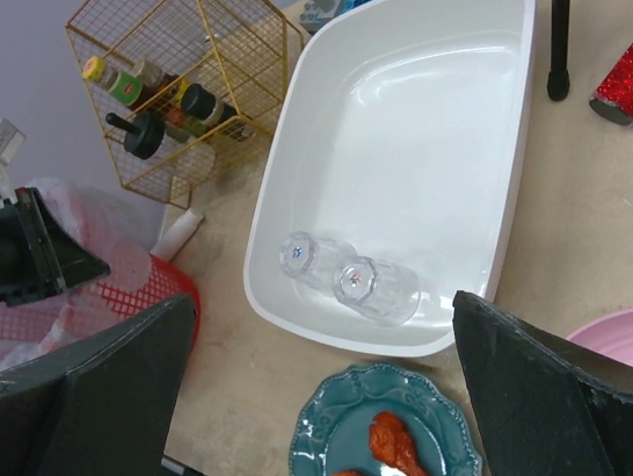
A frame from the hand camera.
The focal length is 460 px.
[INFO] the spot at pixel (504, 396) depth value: 10.4 centimetres.
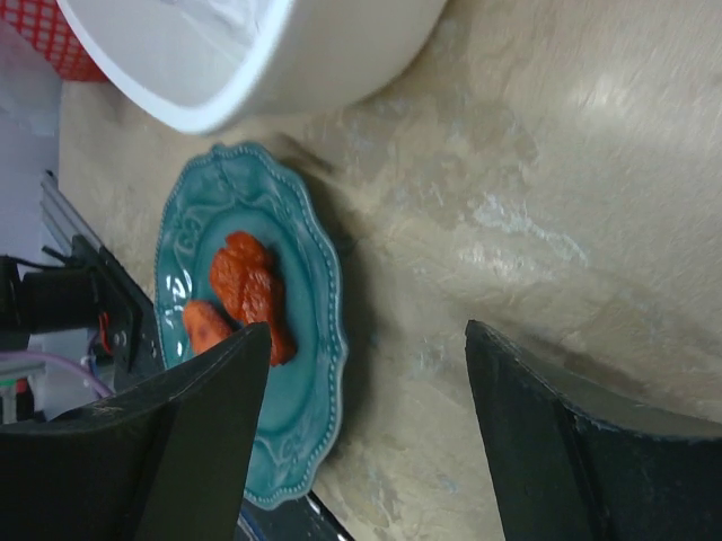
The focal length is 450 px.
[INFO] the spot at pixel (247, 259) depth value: 22.7 centimetres.
